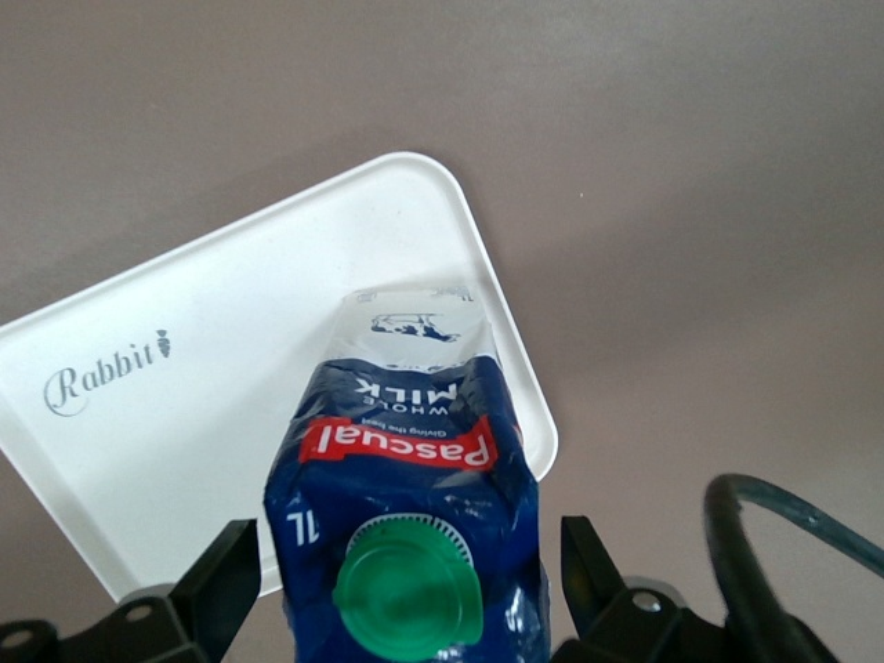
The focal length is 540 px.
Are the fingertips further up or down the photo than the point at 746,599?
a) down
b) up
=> b
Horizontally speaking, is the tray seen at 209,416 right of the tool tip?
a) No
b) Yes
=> a
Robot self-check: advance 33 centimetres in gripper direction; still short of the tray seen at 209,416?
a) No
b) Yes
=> a
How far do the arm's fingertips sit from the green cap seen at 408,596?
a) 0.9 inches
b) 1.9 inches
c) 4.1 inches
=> b
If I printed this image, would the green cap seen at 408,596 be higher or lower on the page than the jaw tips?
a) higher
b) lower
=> b
